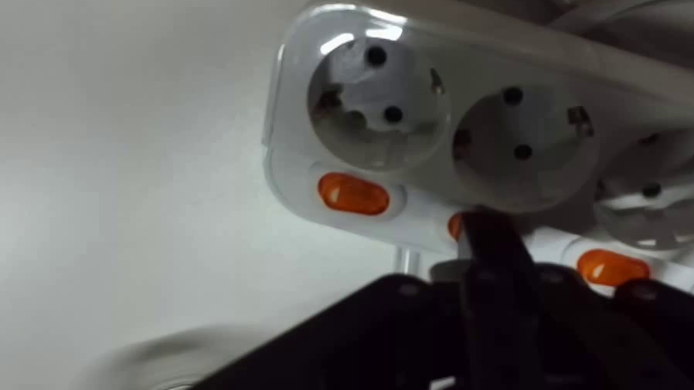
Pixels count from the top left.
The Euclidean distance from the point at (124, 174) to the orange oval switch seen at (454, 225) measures 5.4 in.
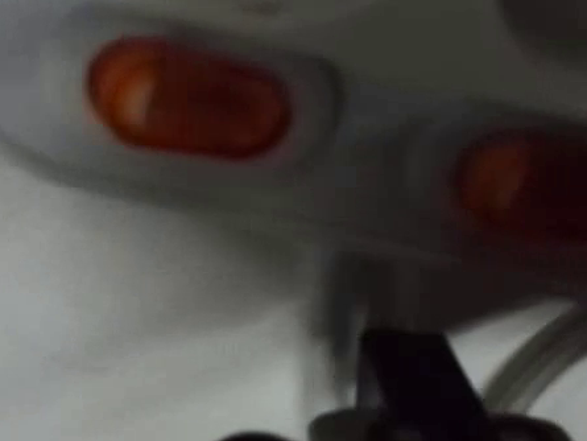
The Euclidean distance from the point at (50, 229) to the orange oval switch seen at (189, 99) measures 2.5 in.
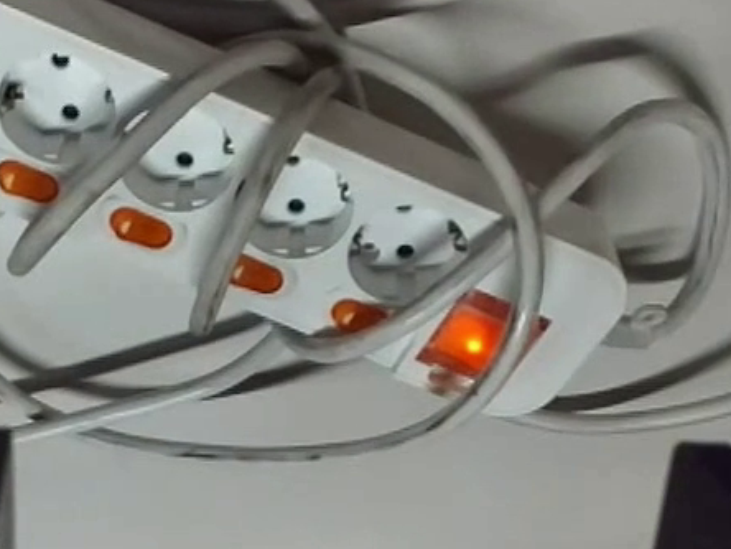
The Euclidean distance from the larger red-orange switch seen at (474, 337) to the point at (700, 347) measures 5.0 in.
